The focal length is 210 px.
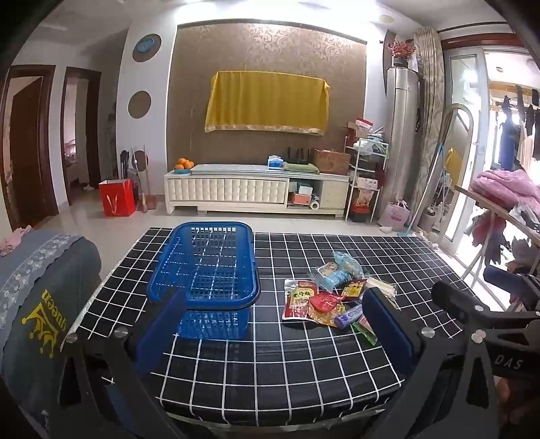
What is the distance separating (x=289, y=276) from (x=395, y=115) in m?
2.013

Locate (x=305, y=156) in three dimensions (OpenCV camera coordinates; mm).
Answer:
(341, -718, 2030)

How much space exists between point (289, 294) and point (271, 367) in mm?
190

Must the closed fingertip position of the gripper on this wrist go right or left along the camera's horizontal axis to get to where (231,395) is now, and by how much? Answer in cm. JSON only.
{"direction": "left", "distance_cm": 6.4}

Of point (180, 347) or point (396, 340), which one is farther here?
point (180, 347)

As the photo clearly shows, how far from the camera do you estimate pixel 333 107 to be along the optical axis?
1822mm

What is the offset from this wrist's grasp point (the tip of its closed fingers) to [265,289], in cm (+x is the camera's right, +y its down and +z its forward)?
(-1.7, 11.6, 34.8)

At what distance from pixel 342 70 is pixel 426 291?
2.204m

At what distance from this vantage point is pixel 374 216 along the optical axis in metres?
1.993

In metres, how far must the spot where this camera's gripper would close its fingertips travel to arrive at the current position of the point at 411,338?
0.090

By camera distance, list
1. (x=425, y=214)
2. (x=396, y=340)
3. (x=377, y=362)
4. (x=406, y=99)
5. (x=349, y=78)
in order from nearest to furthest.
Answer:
(x=396, y=340) → (x=377, y=362) → (x=406, y=99) → (x=349, y=78) → (x=425, y=214)

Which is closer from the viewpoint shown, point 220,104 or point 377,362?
point 377,362

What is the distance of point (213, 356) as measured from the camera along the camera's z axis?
30.3 centimetres

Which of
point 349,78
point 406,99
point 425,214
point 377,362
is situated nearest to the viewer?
point 377,362

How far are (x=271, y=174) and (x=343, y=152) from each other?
885mm

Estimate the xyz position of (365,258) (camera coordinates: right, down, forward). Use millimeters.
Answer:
(302, 103, 626)

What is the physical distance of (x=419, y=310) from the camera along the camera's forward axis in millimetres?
407

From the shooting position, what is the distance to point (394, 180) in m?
1.794

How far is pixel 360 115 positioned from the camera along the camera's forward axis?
1.866m

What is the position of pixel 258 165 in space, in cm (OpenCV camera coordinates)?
(-14.3, -60.6, 198.4)

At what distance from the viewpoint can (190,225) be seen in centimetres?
47.2

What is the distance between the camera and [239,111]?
1.728 metres

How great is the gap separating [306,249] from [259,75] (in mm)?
1779

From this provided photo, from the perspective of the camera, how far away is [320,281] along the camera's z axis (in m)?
0.489

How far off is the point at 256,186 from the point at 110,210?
154.1 cm

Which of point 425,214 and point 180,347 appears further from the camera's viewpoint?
point 425,214

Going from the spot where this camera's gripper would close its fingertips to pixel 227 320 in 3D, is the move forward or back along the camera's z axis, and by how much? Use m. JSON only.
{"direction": "forward", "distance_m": 0.169}
